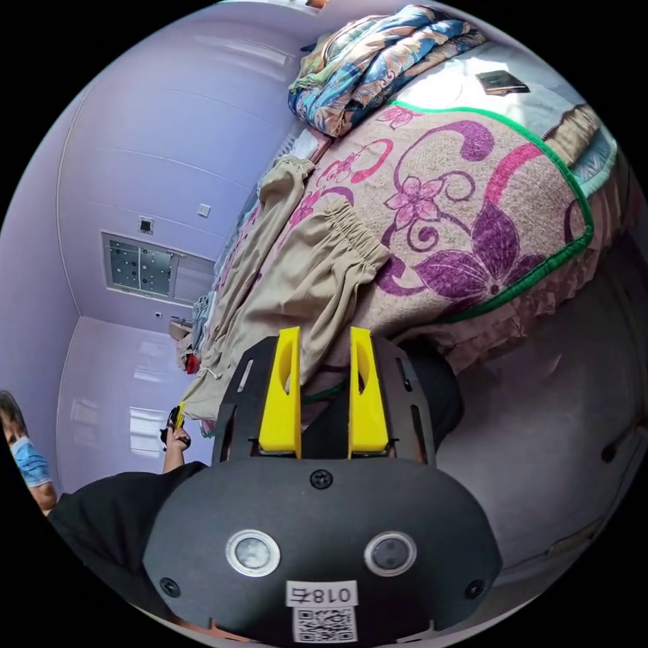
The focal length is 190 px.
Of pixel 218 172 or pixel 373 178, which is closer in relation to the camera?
pixel 373 178

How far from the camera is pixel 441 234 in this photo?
149 mm

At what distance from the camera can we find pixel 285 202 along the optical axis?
1.496ft

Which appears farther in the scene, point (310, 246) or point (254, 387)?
point (310, 246)

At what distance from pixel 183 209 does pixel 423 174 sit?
182.9cm

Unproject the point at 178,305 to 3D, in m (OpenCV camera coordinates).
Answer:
(-1.821, -0.246, 2.020)

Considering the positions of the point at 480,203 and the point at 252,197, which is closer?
the point at 480,203

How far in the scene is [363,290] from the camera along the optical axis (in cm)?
20.4

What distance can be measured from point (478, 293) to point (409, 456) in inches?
6.07

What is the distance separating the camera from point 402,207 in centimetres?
17.7

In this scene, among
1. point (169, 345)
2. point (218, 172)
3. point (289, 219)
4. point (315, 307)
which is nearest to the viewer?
point (315, 307)

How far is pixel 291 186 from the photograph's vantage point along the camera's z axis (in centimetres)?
43.4

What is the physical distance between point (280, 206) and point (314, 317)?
0.401m

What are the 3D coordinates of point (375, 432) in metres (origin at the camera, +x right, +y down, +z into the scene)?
(0.018, 0.038, 0.061)

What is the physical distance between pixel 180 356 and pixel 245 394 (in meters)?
2.876

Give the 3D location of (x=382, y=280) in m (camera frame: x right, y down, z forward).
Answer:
(0.060, -0.045, 0.192)

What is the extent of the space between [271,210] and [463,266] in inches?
20.41

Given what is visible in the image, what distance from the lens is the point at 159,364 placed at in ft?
6.977

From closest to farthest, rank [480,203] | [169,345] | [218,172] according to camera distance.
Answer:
1. [480,203]
2. [218,172]
3. [169,345]

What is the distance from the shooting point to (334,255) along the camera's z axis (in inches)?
8.84

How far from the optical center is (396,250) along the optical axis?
186 millimetres

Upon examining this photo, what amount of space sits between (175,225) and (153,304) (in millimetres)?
1207

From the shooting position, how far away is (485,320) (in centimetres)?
15.8
